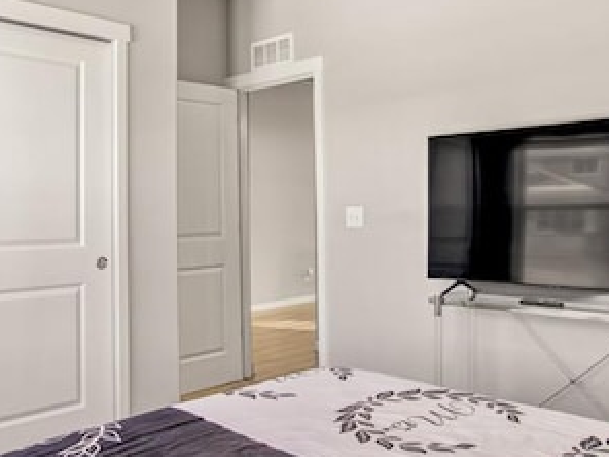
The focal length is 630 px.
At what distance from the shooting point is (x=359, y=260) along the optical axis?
12.0 ft

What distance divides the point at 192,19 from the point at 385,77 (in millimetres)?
1508

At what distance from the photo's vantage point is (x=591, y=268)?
270cm

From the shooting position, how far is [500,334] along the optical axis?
3.13 m

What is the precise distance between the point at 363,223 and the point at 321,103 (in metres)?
0.78

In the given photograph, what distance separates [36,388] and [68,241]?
27.3 inches

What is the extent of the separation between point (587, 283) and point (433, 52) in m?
1.40

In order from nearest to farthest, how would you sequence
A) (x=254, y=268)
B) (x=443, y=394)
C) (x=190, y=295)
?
1. (x=443, y=394)
2. (x=190, y=295)
3. (x=254, y=268)

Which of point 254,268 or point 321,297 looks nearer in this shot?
point 321,297

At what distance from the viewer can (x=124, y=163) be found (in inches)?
123

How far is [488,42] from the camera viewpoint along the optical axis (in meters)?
3.09

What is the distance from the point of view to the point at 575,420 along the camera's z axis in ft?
5.75

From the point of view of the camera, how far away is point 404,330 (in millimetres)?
3462

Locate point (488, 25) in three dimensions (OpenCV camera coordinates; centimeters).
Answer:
(90, -100, 308)

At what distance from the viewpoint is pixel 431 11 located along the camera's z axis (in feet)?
10.8

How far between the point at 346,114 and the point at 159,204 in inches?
48.1

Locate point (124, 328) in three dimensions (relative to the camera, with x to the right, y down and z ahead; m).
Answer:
(-0.92, 0.50, 3.16)

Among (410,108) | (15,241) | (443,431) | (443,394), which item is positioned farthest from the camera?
(410,108)

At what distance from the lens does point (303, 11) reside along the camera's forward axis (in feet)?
12.7

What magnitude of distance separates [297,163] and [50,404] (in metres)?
5.03

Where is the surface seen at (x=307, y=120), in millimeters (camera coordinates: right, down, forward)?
(26, -1332, 7637)

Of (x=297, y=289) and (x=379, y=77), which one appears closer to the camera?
(x=379, y=77)

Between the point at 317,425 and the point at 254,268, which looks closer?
the point at 317,425
